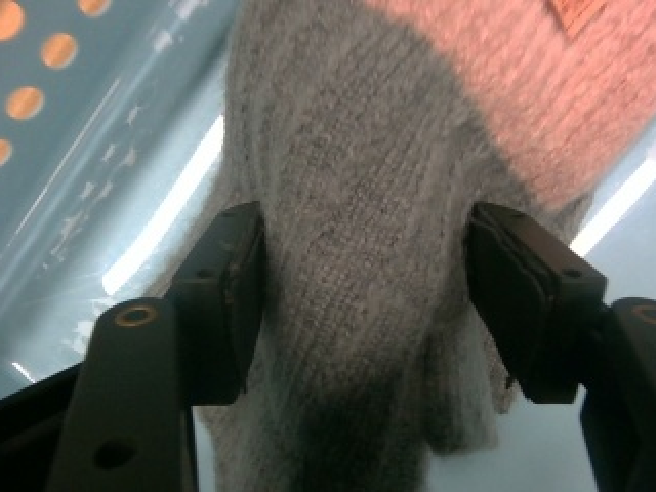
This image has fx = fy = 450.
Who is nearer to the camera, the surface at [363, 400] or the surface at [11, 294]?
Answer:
the surface at [363, 400]
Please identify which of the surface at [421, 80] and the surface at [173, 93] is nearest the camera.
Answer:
the surface at [421, 80]
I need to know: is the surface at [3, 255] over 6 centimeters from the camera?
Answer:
yes
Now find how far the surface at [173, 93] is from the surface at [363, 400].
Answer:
9.7 centimeters
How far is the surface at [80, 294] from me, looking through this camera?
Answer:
13.3 centimeters
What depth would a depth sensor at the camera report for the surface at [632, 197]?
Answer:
11.8 centimeters
